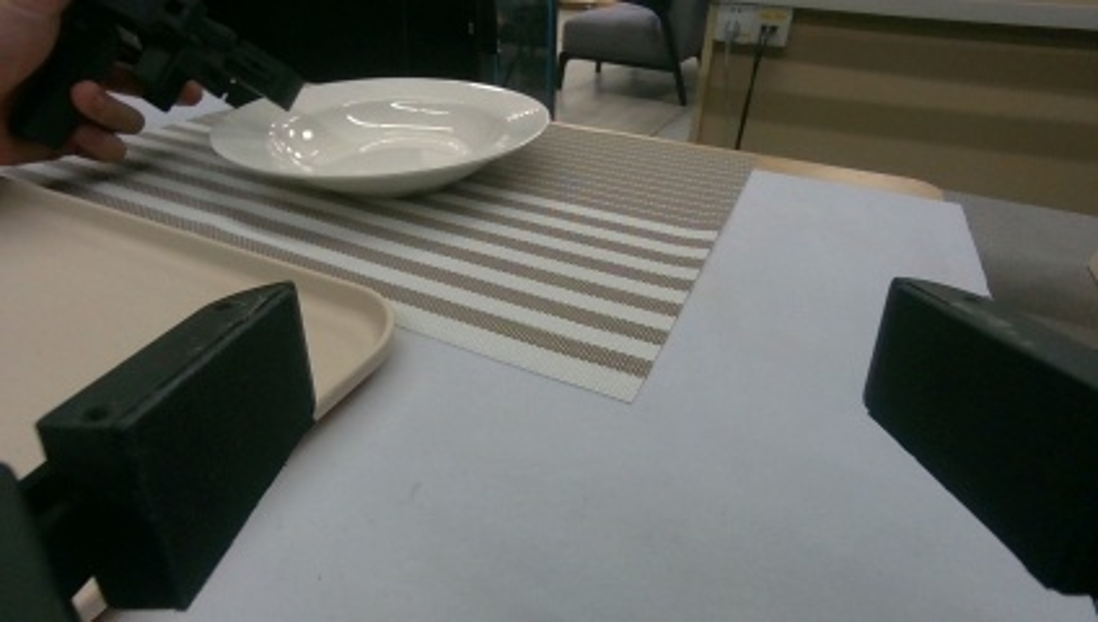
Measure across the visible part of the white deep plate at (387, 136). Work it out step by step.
True size: about 19.5 cm
Edges: (211, 137), (537, 137)
Apparent size = 537 - 211 = 326 px
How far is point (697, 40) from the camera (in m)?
3.157
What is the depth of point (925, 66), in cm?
128.3
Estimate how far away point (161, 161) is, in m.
0.395
